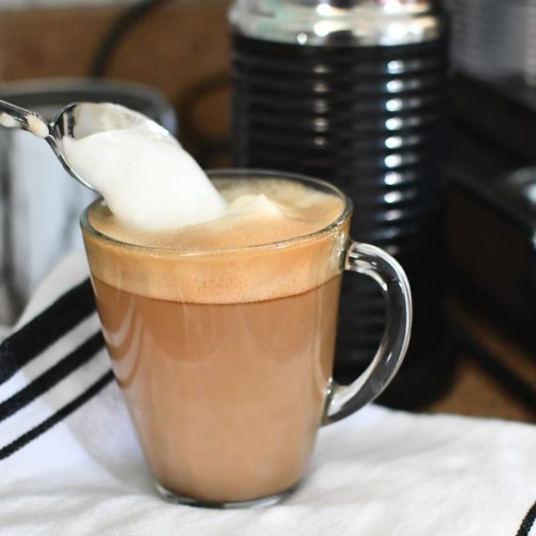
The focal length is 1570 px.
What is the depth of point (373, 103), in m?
0.551
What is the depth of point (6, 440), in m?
0.510
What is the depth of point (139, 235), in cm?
48.6
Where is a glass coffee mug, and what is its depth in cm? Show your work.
Location: (239, 348)
Endpoints: (149, 466), (350, 202)
Apparent size = √((350 − 149)² + (466 − 202)²) = 332 px
Real size ≈ 10.4 cm
Depth = focal length × real size ÷ apparent size = 1570 × 10.4 ÷ 332 = 49.2 cm
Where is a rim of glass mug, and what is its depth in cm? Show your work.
Location: (231, 175)
Endpoints: (86, 231), (350, 200)
Apparent size = √((350 − 86)² + (231 − 200)²) = 266 px
Real size ≈ 8.9 cm
Depth = focal length × real size ÷ apparent size = 1570 × 8.9 ÷ 266 = 52.5 cm
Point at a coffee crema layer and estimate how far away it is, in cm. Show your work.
Location: (228, 248)
Endpoints: (90, 266), (347, 229)
Apparent size = √((347 − 90)² + (266 − 229)²) = 260 px
Real size ≈ 7.9 cm
Depth = focal length × real size ÷ apparent size = 1570 × 7.9 ÷ 260 = 47.7 cm
